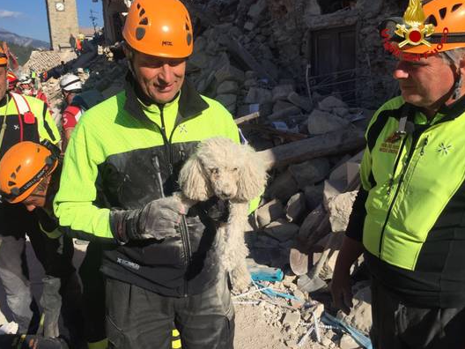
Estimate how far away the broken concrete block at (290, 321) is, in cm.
420.7
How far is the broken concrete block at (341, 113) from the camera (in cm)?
772.7
